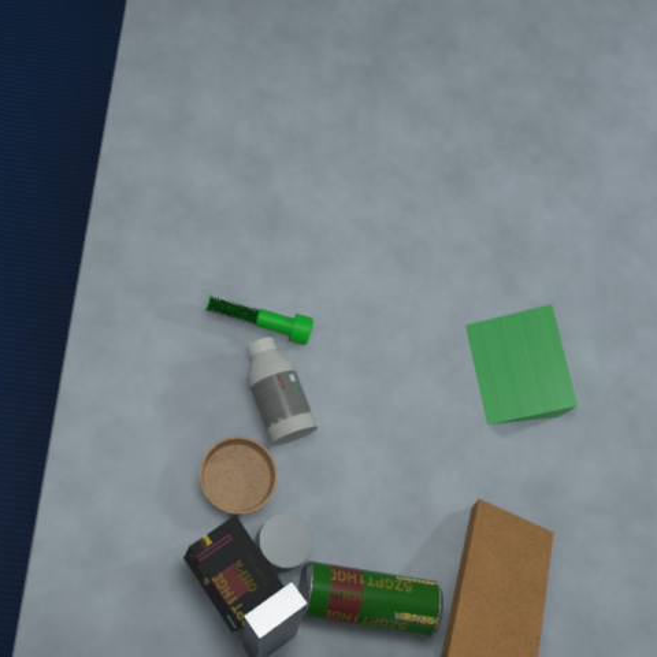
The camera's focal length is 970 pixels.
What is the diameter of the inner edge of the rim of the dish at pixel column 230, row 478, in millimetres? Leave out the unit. 74
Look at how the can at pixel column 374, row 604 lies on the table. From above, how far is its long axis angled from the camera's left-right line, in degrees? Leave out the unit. 7
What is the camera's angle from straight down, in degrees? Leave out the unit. 23
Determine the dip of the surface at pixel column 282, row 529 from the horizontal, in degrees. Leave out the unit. 0
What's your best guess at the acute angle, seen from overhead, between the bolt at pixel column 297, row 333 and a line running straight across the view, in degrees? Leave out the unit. 13
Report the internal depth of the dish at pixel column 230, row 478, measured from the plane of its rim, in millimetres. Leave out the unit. 14
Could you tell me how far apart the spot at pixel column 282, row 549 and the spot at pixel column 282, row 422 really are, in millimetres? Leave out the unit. 124
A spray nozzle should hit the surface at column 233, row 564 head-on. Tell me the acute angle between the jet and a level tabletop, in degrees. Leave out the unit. 90
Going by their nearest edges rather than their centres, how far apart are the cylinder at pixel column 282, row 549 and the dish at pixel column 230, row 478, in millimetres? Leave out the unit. 15
